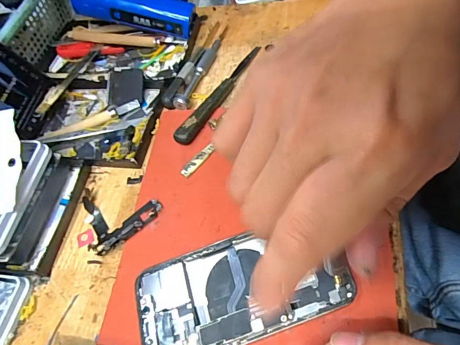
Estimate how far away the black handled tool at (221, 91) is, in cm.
36.0
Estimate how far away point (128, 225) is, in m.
0.294
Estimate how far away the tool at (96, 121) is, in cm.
36.2
